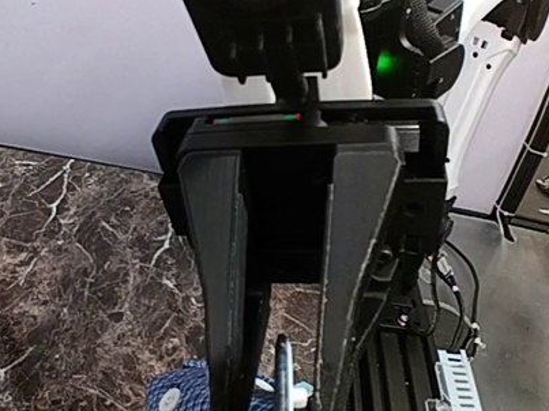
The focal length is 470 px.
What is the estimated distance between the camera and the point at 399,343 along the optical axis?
510 mm

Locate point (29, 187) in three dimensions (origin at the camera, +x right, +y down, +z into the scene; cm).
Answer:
(-35.0, -2.8, 60.6)

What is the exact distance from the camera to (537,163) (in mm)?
710

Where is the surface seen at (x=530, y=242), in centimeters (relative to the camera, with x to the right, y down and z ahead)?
(45.4, 6.4, 74.4)

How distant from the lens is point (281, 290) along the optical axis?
21.44 inches

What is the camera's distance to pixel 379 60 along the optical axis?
237 mm

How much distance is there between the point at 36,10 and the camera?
2.061 feet

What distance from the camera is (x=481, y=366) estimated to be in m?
0.492

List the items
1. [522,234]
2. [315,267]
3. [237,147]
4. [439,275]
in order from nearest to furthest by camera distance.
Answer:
[237,147] < [315,267] < [439,275] < [522,234]

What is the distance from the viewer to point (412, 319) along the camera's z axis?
1.743 ft

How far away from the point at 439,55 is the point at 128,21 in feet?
1.783

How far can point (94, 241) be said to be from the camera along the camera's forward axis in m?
0.546

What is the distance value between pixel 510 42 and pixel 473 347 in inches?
13.78

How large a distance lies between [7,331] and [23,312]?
30 mm

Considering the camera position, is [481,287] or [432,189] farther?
[481,287]
